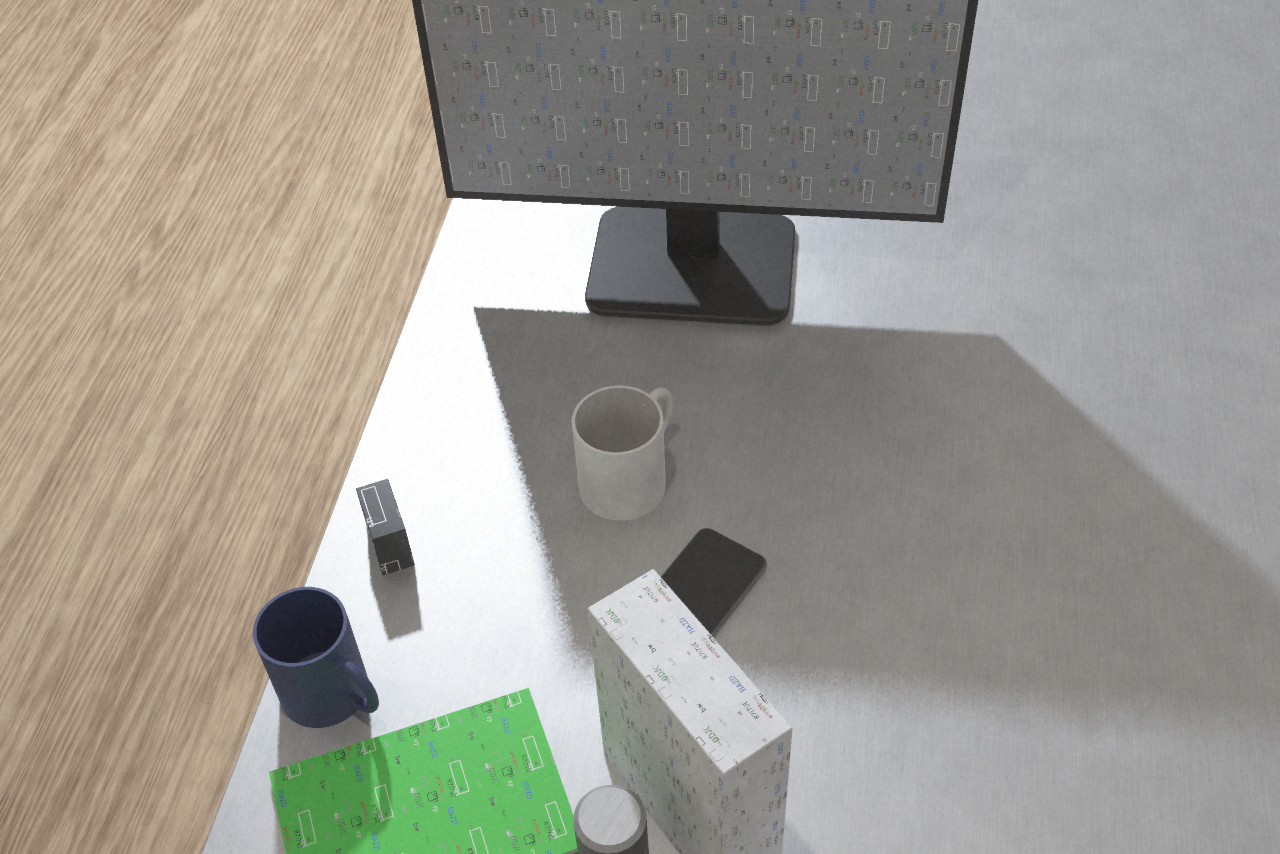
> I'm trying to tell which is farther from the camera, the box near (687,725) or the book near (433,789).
The book.
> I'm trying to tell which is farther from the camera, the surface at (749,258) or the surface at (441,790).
The surface at (749,258).
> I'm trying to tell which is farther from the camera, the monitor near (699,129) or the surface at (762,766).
The monitor near (699,129).
